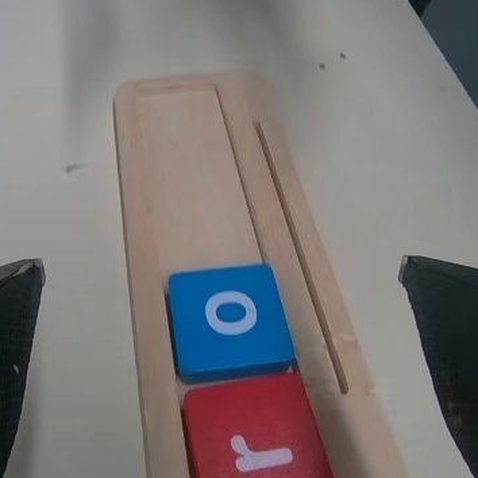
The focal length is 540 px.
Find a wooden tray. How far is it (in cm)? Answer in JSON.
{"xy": [212, 196], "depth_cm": 18.1}
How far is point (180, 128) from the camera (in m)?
0.20
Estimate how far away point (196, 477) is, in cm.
12.5
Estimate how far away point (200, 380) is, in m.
0.14
